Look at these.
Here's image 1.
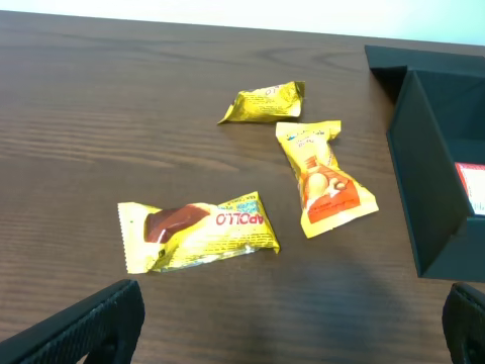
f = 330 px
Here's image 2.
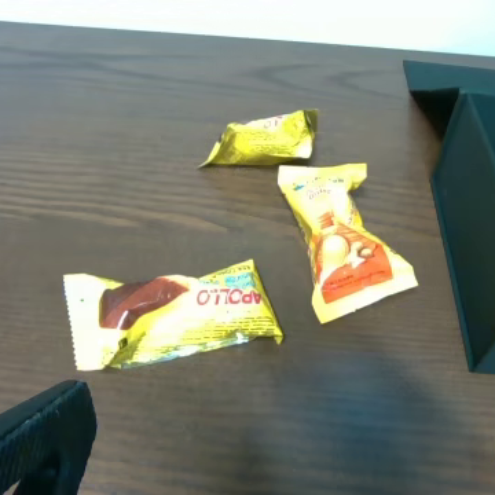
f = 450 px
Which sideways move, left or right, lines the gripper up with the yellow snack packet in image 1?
right

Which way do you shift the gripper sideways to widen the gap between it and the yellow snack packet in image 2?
left

